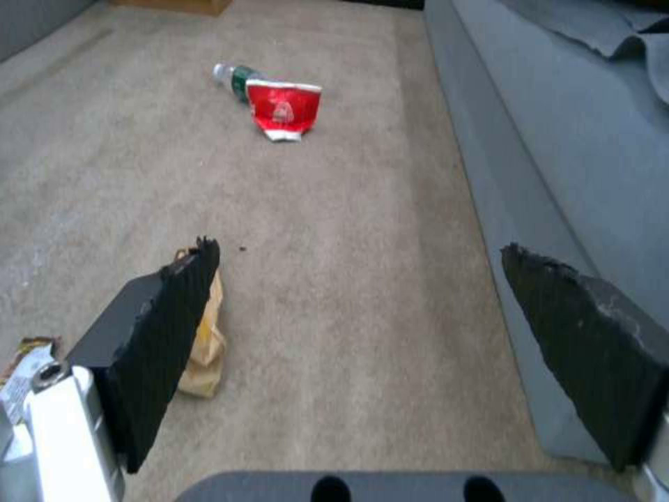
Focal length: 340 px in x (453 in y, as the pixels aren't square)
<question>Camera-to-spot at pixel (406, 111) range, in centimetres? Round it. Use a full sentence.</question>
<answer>The estimated depth of the spot at pixel (406, 111) from the camera is 93 centimetres.</answer>
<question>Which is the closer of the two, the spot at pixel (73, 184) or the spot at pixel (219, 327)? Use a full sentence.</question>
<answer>In the comparison between the spot at pixel (73, 184) and the spot at pixel (219, 327), the closer to the camera is the spot at pixel (219, 327).</answer>
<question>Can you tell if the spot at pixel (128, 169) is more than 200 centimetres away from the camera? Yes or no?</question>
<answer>no</answer>
